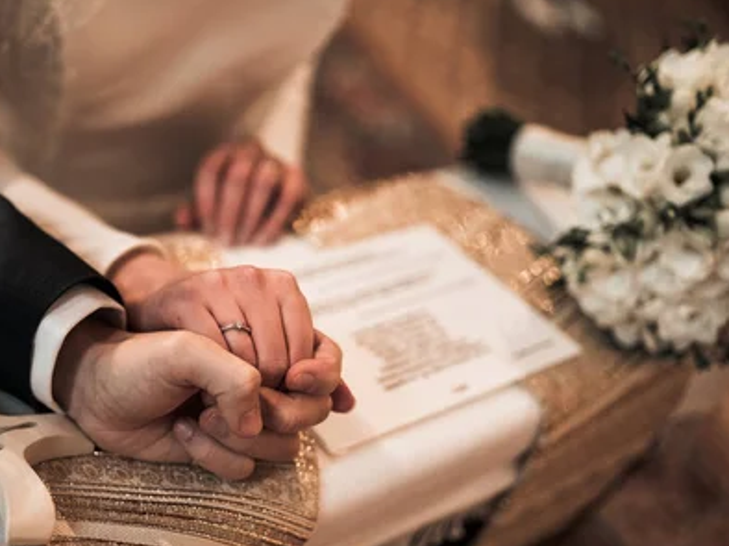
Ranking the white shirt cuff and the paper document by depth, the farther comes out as the paper document.
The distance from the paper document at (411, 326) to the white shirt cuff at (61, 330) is 27.5cm.
